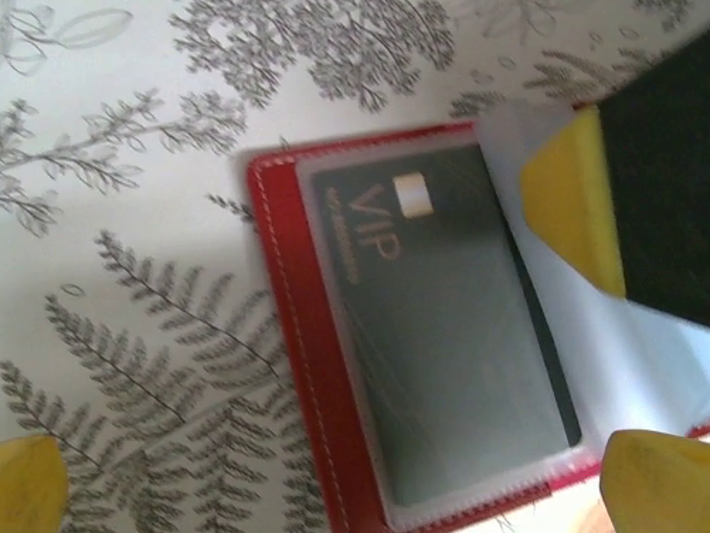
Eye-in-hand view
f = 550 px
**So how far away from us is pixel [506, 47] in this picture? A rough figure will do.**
17 cm

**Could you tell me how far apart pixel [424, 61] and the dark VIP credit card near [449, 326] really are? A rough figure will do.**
8 cm

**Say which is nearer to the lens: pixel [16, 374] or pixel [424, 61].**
Pixel [16, 374]

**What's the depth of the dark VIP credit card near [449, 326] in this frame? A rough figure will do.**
14 cm

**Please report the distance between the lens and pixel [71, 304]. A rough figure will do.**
13 cm

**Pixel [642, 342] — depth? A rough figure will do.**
16 cm

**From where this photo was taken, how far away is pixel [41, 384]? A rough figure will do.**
13 cm

